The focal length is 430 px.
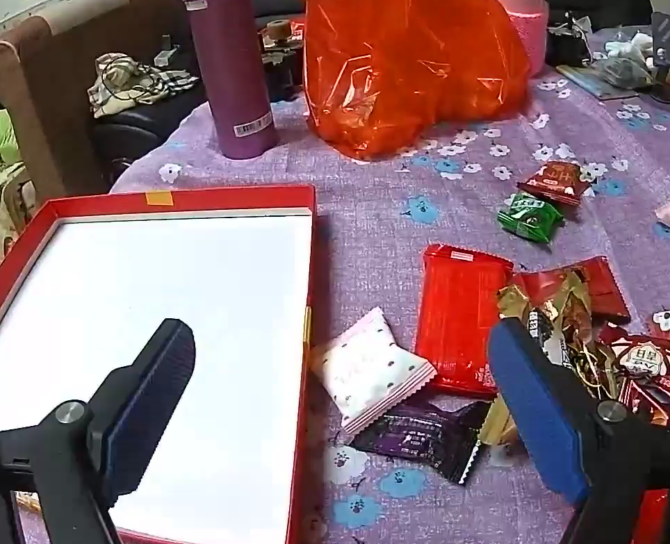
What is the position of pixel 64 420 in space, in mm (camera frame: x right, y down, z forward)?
(-52, 31, 68)

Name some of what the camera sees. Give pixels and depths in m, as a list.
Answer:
- pink-white packet (369, 369): 0.219 m
- pink bottle (522, 1): 0.427 m
- purple flask (223, 50): 0.351 m
- red box lid (292, 196): 0.332 m
- orange plastic bag (404, 43): 0.354 m

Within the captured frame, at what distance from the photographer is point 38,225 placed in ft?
1.08

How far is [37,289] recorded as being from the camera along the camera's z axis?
298mm

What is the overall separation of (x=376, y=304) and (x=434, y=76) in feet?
0.79

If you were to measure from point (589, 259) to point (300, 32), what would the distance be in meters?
0.50

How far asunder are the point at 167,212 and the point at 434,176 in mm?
232

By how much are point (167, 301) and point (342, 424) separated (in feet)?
0.50

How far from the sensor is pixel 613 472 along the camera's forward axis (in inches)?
2.23

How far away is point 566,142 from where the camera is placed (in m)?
0.38

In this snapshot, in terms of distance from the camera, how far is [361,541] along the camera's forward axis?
0.564 ft

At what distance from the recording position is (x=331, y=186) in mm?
349

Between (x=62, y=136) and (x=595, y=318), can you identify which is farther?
(x=62, y=136)

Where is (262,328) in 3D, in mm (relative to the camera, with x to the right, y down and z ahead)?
(-45, 36, 267)

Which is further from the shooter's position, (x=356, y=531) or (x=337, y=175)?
(x=337, y=175)

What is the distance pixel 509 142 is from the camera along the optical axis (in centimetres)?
39.0

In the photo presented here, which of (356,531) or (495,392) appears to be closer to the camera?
(356,531)

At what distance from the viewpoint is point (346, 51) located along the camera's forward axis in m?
0.40
